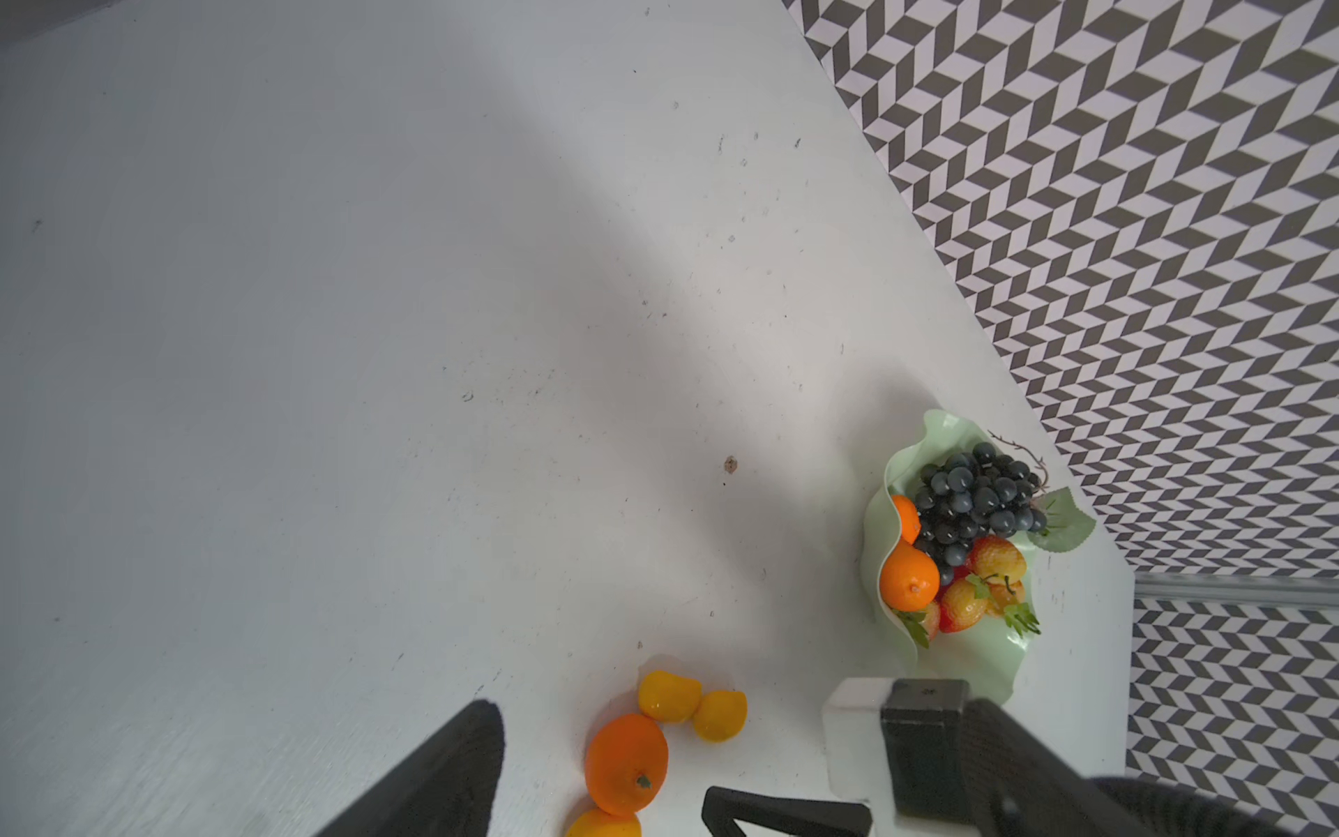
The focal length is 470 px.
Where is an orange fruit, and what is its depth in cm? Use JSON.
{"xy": [630, 751], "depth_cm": 24.8}
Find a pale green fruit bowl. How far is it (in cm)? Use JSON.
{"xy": [978, 655], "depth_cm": 40.7}
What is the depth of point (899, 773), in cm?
14.6
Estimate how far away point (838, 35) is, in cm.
43.8
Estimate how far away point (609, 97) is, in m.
0.309
